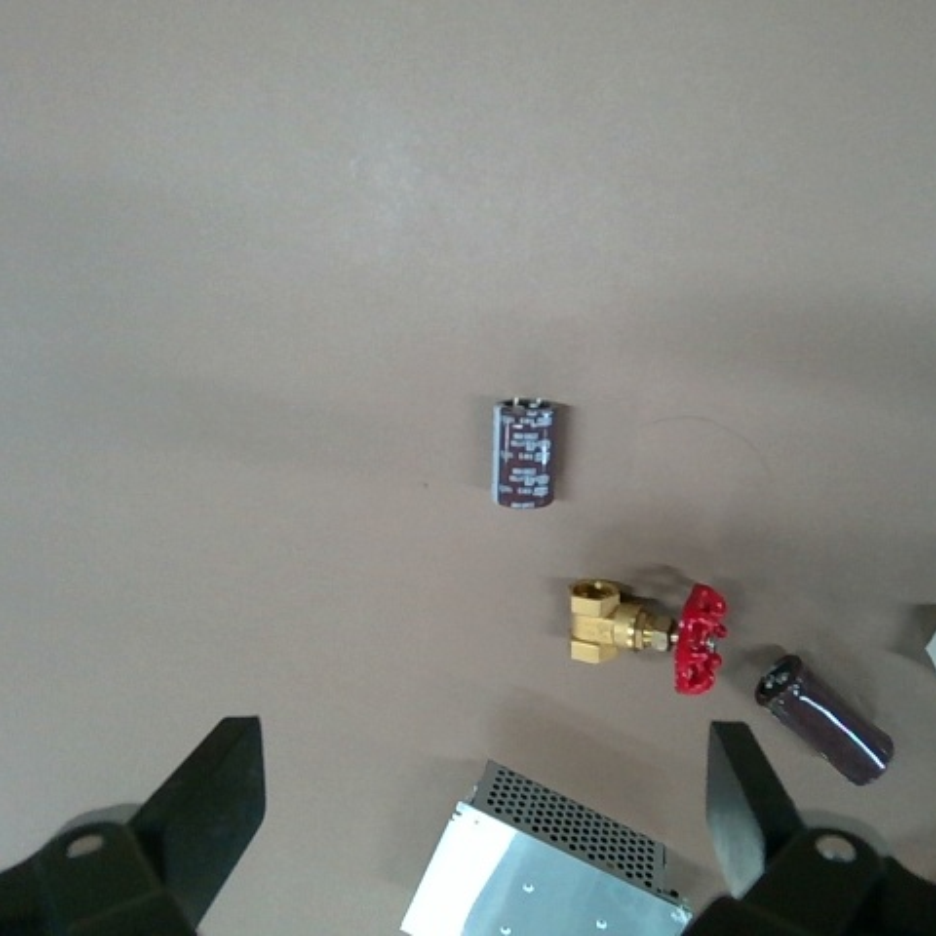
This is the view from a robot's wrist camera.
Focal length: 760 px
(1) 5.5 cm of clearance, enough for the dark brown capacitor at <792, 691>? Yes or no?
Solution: Yes
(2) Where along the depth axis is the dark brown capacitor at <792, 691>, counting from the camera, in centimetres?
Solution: 34.6 cm
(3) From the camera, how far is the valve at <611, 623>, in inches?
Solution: 14.1 in
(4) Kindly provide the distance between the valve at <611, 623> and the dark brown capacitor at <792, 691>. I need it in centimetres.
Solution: 8.8 cm
